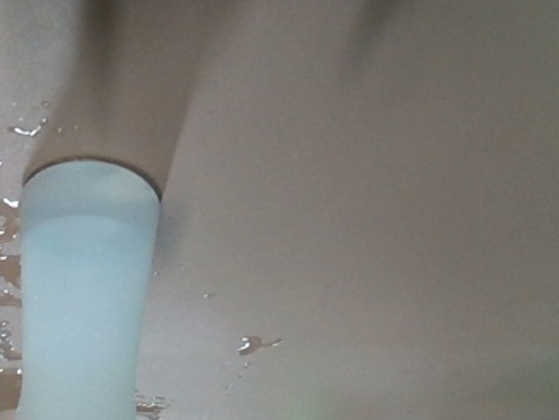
[INFO] nearer the camera, the surface at (103, 252) or the surface at (482, 358): the surface at (103, 252)
[INFO] range the surface at (103, 252) to the surface at (436, 2): 168 millimeters
[INFO] which nearer the surface at (436, 2) or the surface at (339, 197): the surface at (436, 2)
[INFO] the surface at (390, 368) or the surface at (41, 113) in front: the surface at (41, 113)
